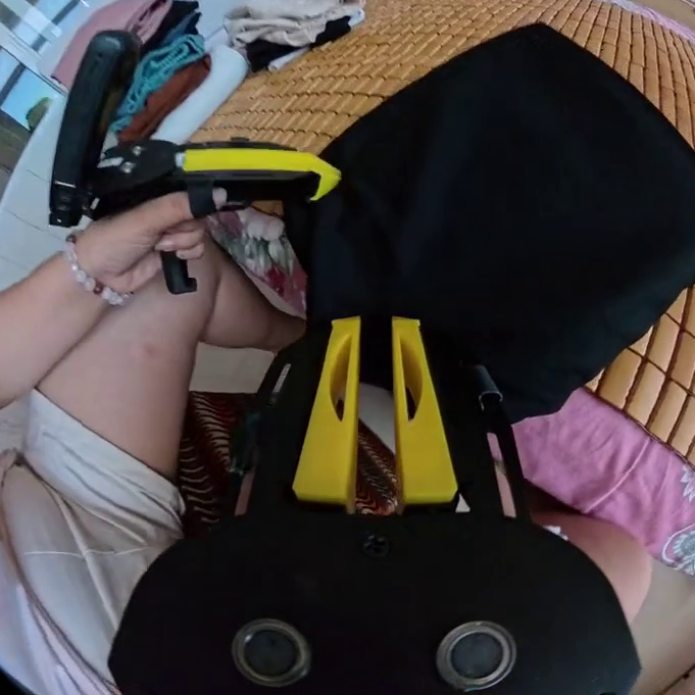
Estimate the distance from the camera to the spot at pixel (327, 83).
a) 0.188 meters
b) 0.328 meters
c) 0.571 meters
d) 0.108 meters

b)

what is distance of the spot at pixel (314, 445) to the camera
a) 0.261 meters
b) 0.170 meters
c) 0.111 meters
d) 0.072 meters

d)

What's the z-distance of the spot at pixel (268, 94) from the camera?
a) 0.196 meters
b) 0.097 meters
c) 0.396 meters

c)

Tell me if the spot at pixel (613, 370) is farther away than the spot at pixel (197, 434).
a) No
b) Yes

a)

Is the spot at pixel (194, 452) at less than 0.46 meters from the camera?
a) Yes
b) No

a)

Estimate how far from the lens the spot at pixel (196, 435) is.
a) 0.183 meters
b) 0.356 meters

b)

